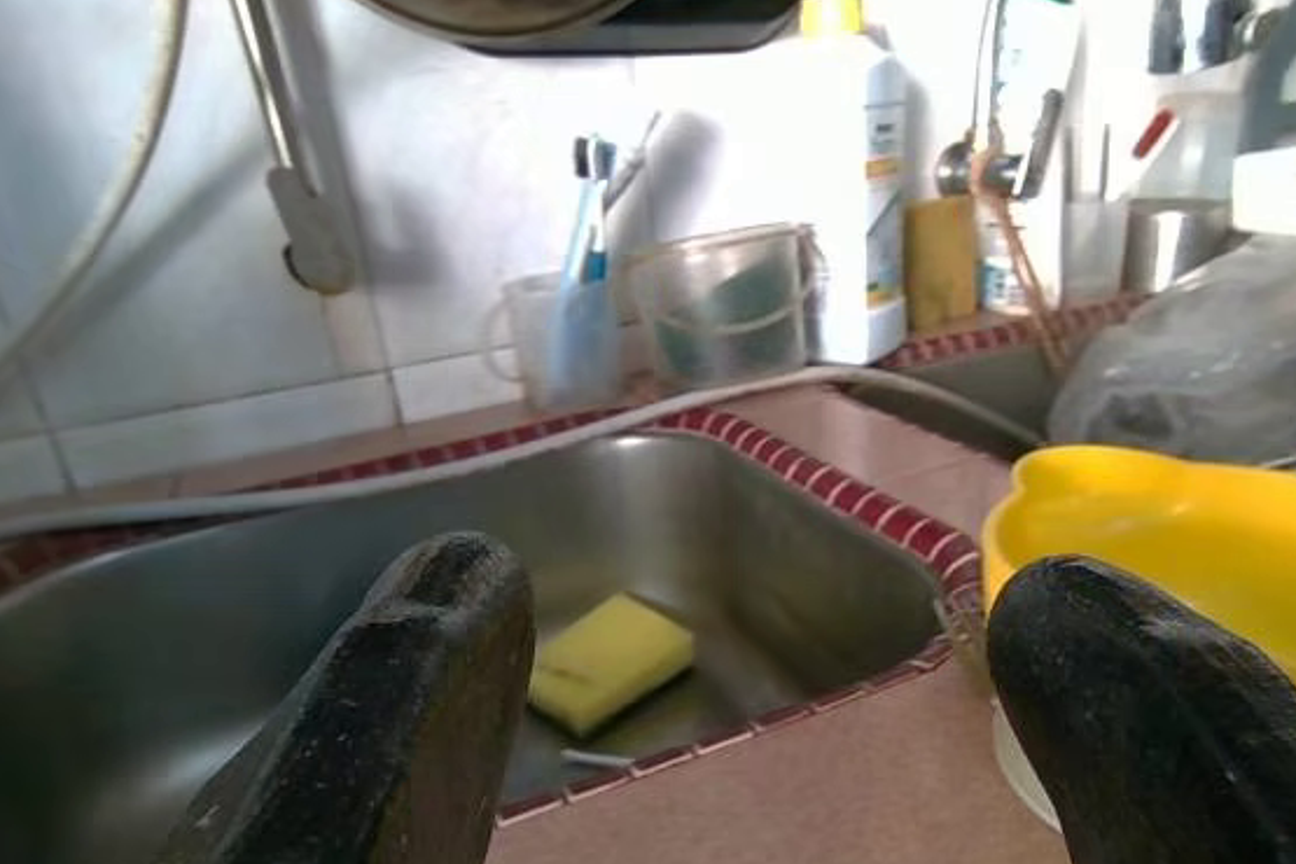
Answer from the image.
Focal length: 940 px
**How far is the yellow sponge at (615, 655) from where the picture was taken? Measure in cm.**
about 55.2 cm

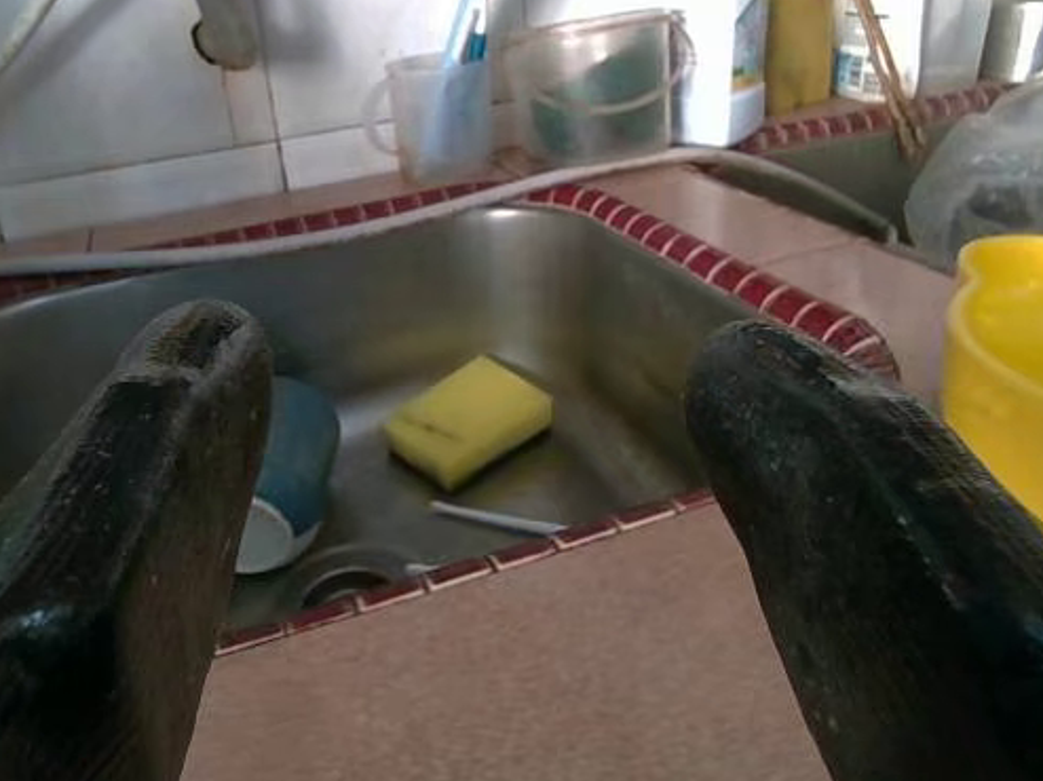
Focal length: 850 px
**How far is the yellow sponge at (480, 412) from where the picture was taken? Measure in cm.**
about 53.6 cm

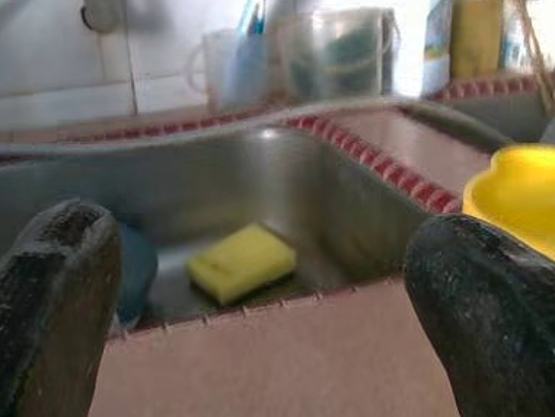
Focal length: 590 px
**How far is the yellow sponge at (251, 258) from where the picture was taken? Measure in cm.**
about 58.1 cm

